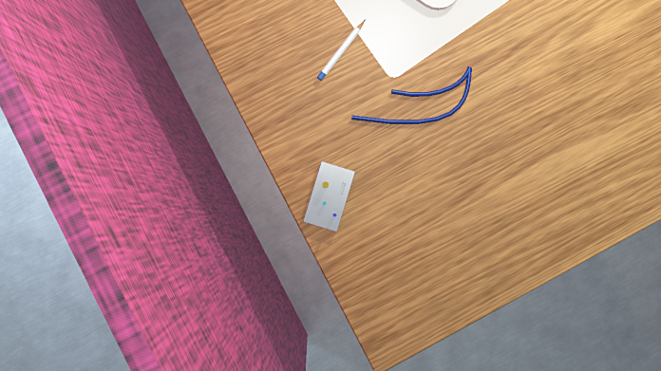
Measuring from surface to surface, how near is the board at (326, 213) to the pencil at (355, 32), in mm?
122 millimeters.
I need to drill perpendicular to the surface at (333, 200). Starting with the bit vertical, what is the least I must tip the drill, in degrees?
0 deg.
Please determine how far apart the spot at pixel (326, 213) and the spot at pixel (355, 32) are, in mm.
276 millimeters.
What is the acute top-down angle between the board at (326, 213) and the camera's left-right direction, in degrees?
73 deg.
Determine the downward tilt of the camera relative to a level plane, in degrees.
88 deg.
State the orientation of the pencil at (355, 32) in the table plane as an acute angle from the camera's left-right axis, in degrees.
53 deg.
